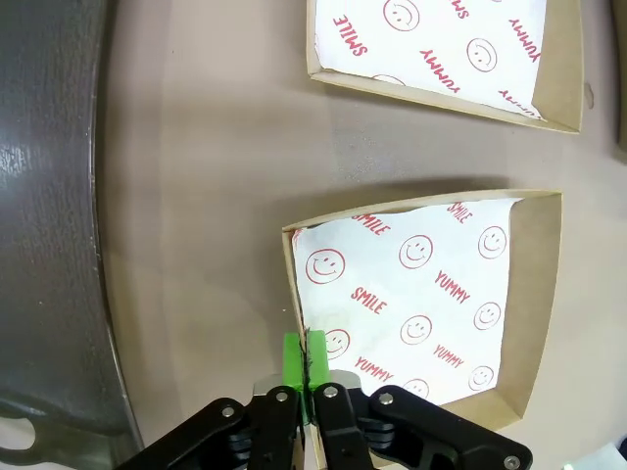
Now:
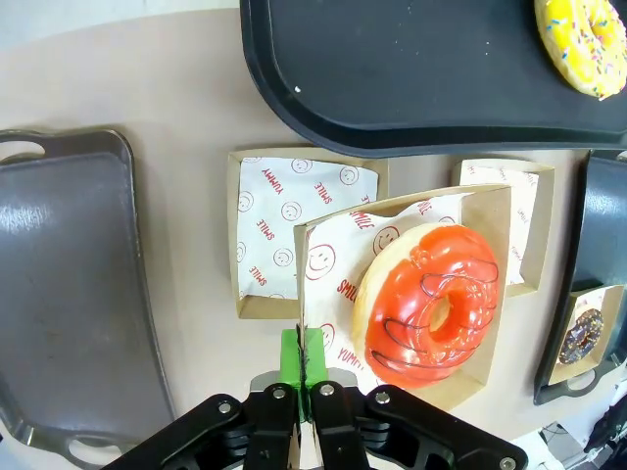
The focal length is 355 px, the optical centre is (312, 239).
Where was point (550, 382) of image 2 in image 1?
out of view
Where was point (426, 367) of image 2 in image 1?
out of view
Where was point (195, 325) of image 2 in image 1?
[192, 135]
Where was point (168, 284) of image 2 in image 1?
[155, 39]
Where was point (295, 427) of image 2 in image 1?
on the gripper
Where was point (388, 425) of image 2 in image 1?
on the gripper
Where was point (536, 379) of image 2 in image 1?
out of view
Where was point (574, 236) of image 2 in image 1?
out of view
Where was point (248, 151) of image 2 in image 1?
out of view
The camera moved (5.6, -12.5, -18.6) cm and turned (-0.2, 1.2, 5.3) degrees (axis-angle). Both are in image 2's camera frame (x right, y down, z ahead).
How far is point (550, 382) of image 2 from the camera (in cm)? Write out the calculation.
Same point in image 1: out of view, so can't triangulate
Estimated depth ≈ 39.8 cm
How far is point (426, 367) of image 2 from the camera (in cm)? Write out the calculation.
Same point in image 1: out of view, so can't triangulate
Estimated depth ≈ 16.9 cm
